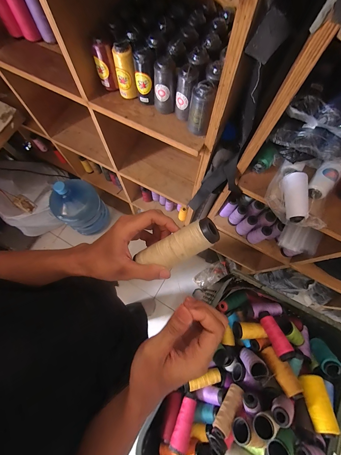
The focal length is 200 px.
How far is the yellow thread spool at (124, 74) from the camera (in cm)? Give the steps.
Edge pixels: (120, 43), (129, 99)
Real span ≈ 13.5 cm
Span in the image = √((129 - 120)² + (99 - 43)²) = 57 px
Depth = focal length × real span / span in the image = 200 × 13.5 / 57 = 47.4 cm
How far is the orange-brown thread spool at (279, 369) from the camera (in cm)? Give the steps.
Edge pixels: (266, 347), (297, 396)
Real span ≈ 14.4 cm
Span in the image = √((297 - 266)² + (396 - 347)²) = 58 px
Depth = focal length × real span / span in the image = 200 × 14.4 / 58 = 49.7 cm
